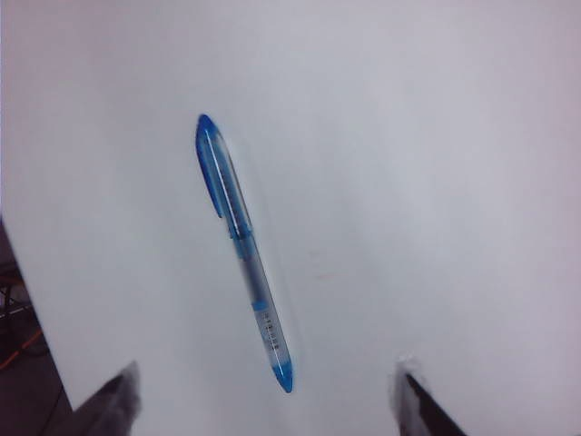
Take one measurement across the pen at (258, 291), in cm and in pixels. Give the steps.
Real size ≈ 15.5 cm
Edge pixels: (200, 116), (291, 391)
Size in the image = √((291 − 200)² + (391 − 116)²) = 290 px
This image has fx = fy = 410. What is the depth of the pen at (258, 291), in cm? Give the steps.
Depth = focal length × real size / size in the image = 410 × 15.5 / 290 = 21.9 cm
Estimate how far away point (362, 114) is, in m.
0.221
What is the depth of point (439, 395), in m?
0.227
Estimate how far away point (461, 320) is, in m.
0.224
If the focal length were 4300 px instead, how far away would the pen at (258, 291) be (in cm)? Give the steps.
Depth = focal length × real size / size in the image = 4300 × 15.5 / 290 = 229.8 cm
